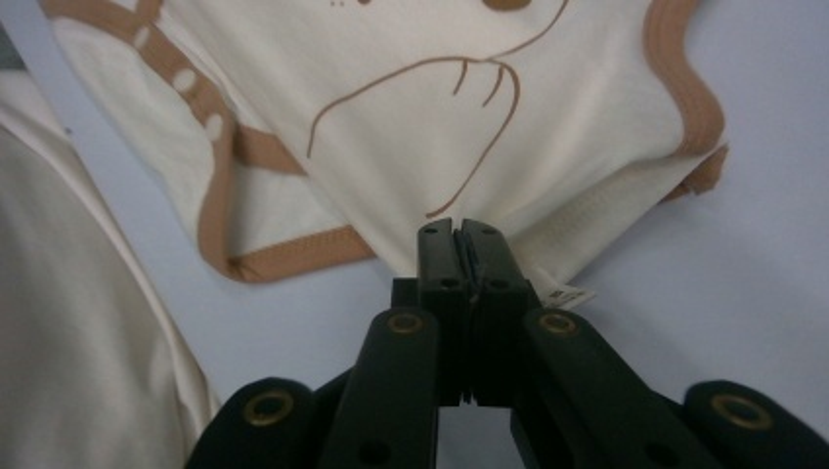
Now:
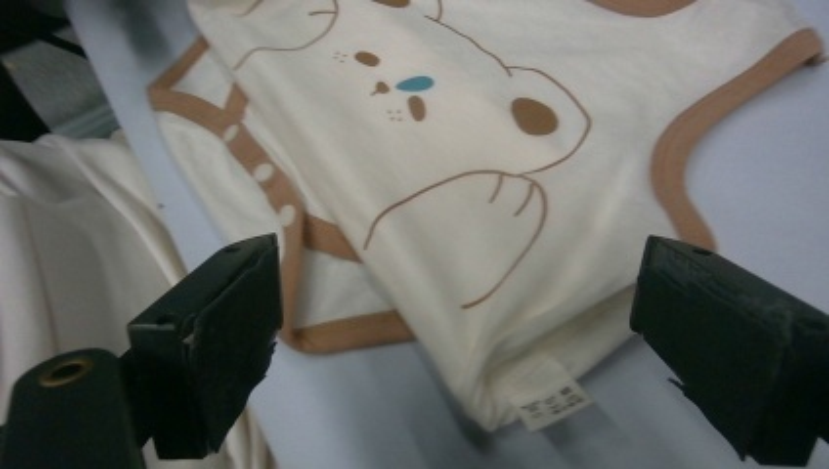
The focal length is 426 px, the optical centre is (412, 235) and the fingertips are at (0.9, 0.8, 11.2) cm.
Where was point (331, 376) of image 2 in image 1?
[280, 304]
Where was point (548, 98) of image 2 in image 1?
out of view
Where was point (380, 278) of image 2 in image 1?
[327, 189]
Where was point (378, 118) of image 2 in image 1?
[316, 3]
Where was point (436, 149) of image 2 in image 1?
[387, 35]
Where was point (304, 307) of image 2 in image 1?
[241, 232]
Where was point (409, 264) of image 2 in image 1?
[361, 171]
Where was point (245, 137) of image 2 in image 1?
[160, 42]
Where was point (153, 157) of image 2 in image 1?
[52, 73]
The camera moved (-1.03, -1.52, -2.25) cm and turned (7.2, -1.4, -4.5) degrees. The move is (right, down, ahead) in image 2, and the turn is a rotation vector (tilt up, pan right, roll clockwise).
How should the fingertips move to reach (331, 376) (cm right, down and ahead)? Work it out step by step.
In image 1: (280, 304)
Lens distortion: small
With the camera's turn undone = (280, 304) rotated by (-7.2, 1.4, 4.5) degrees = (281, 349)
Parallax in x = 281 - 331 = -50 px
Pixels from centre = 281 - 412 = -131 px
Depth = (focal length × move right - pixels from centre × move ahead) / parallax = (426 × (-1.03) - (-131) × (-2.25)) / (-50) = (-438.78 - 294.75) / (-50) = -733.53 / (-50) = 14.7 cm
Right of the camera = (x - centre x) × depth / focal length = (331 - 412) × 14.7 / 426 = -2.8 cm
Down from the camera = (y - centre y) × depth / focal length = (376 - 235) × 14.7 / 426 = 4.9 cm
Offset = (right, down, depth) - fingertips = (-2.8, 4.9, 14.7) - (0.9, 0.8, 11.2) = (-3.7, 4.1, 3.5) cm
Between the fingers? no
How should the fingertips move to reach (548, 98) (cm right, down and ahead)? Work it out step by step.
In image 1: out of view, so can't triangulate
Depth by eye ≈ 18.6 cm
Right of the camera = (x - centre x) × depth / focal length = (548 - 412) × 18.6 / 426 = 5.9 cm
Down from the camera = (y - centre y) × depth / focal length = (98 - 235) × 18.6 / 426 = -6.0 cm
Offset = (right, down, depth) - fingertips = (5.9, -6.0, 18.6) - (0.9, 0.8, 11.2) = (5.0, -6.8, 7.4) cm
Between the fingers? no
